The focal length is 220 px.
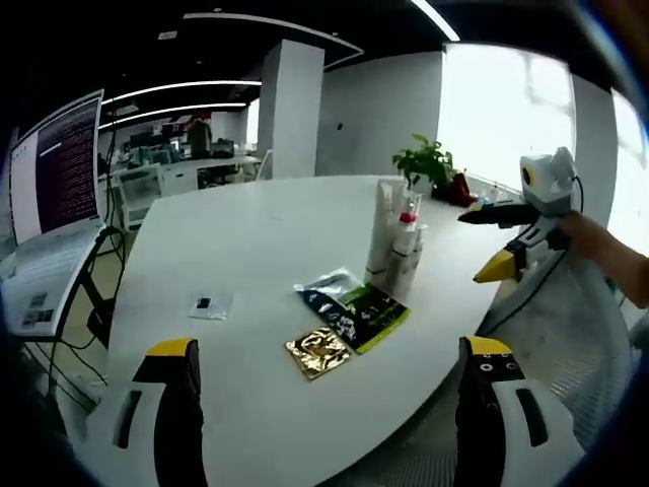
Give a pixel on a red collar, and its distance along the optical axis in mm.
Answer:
[408,217], 338 mm

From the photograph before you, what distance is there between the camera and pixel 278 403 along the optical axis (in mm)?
176

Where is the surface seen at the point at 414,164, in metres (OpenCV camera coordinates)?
(0.462, -0.429, 1.049)

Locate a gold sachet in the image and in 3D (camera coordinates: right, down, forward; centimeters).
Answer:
(317, 352), at (-1.4, 13.5, 24.3)

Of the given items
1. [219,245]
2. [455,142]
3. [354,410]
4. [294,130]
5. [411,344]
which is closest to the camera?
[354,410]

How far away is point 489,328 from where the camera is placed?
0.26 metres

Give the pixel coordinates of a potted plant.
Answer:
[426,162]

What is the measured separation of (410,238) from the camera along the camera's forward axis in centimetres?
31.2

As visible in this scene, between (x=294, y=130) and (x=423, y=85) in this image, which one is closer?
(x=423, y=85)

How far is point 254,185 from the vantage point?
104.5 cm

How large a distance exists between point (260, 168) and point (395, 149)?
1.85 m

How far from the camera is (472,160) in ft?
6.34

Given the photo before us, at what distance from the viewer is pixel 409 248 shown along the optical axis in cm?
31.5

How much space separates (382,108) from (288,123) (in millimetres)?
1359

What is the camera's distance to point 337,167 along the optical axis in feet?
11.51

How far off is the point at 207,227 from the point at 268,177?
2.48m

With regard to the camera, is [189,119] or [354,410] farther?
[189,119]

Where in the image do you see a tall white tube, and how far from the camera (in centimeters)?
(385, 228), 32.0 centimeters

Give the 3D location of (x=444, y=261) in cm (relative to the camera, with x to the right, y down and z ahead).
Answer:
(28.3, 4.2, 47.3)

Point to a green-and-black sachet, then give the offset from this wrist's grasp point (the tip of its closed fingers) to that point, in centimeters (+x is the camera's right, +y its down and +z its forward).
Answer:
(373, 315), offset (7.0, 5.7, 18.3)

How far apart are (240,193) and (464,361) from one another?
97.9cm

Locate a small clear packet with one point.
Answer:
[209,305]

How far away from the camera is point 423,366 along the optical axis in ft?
0.73
